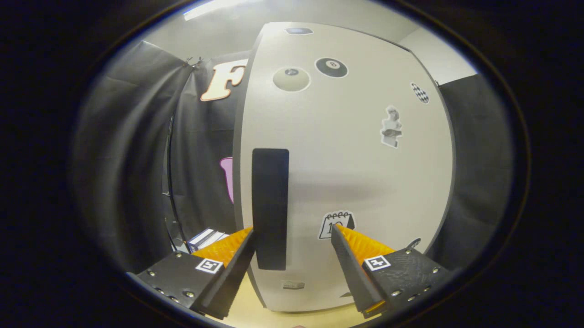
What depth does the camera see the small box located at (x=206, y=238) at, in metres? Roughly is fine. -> 0.40 m
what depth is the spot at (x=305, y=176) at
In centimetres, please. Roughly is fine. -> 15 cm
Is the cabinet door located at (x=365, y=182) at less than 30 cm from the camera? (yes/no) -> Yes
